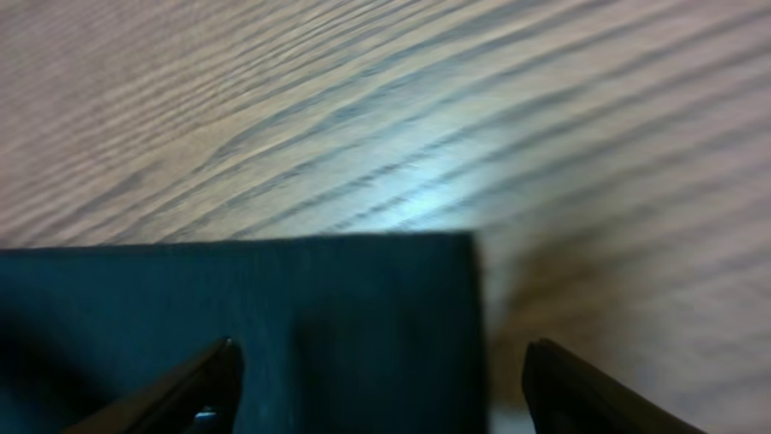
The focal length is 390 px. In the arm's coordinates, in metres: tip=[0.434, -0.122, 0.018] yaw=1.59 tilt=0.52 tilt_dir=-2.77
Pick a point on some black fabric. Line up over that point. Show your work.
Black fabric: pixel (346, 311)
Where the gripper would land: (395, 337)
Offset right in the image ≈ -0.016 m
Offset up in the image ≈ 0.007 m
Image right, in the arm's axes = (cos(yaw), sin(yaw)) = (cos(1.59), sin(1.59)) = (-0.019, 1.000)
Image up, in the arm's axes = (-sin(yaw), cos(yaw)) = (-1.000, -0.019)
Move = offset right × image right + offset up × image up = -0.016 × (-0.019, 1.000) + 0.007 × (-1.000, -0.019) = (-0.007, -0.016) m
Target = tip + move = (0.434, -0.122) + (-0.007, -0.016) = (0.427, -0.138) m
Distance to move = √((-0.007)² + (-0.016)²) = 0.017 m
Lined up already (within 0.02 m)? 0.017 < 0.02, so yes
